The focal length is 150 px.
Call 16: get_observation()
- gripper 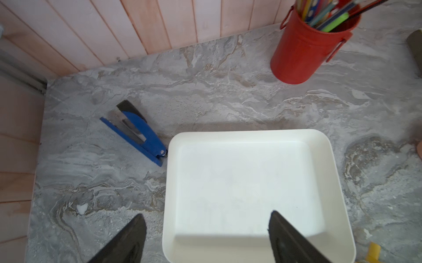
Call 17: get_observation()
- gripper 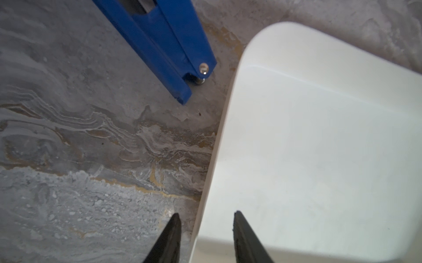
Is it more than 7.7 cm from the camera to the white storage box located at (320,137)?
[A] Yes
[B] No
A
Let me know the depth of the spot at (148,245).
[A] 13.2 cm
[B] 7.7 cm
A
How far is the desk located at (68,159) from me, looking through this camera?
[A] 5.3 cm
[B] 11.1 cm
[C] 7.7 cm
B
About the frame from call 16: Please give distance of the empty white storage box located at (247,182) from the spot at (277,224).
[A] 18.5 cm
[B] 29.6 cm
A
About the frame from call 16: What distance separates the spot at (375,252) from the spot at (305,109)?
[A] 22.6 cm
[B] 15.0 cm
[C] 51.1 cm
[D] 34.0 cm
A
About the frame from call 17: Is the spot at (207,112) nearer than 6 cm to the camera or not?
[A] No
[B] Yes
A
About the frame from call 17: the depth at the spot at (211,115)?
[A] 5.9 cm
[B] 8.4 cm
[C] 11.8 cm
C
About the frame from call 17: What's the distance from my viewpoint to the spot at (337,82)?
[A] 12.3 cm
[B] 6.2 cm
A
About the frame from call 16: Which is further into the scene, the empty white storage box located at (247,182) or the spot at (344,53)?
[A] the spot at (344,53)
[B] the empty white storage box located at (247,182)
A
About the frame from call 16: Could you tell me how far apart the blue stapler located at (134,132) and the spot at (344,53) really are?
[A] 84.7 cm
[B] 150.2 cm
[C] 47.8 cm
C
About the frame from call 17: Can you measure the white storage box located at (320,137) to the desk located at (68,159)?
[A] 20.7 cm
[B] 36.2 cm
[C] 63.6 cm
A
